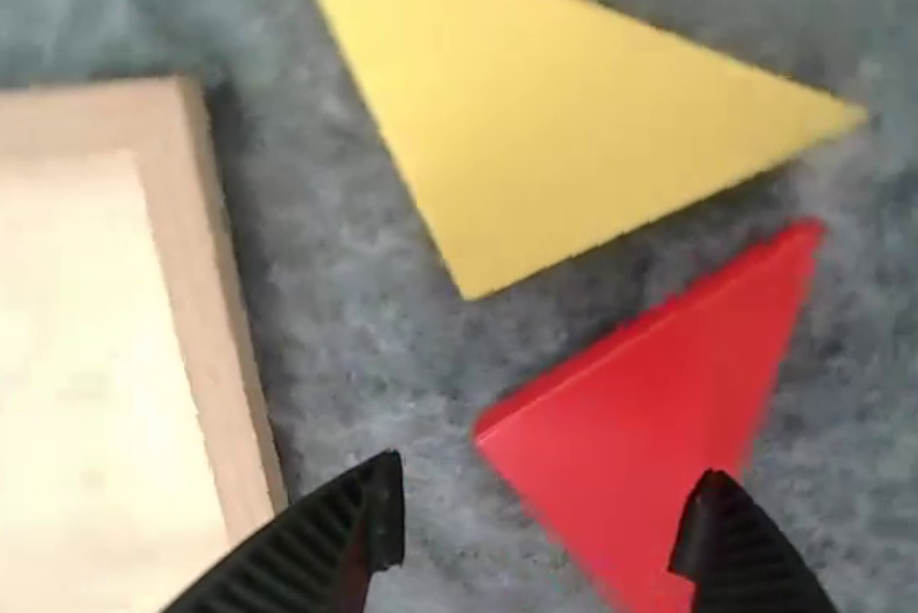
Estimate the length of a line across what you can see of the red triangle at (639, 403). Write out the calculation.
Physical size ≈ 3.9 cm
Edges: (549, 371), (750, 443)
Size in the image = √((750 − 549)² + (443 − 371)²) = 214 px
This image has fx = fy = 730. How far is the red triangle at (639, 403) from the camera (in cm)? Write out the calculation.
Depth = focal length × physical size / size in the image = 730 × 3.9 / 214 = 13.3 cm
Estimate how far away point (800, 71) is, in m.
0.115
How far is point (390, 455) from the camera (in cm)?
12.2
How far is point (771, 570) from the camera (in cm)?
9.8
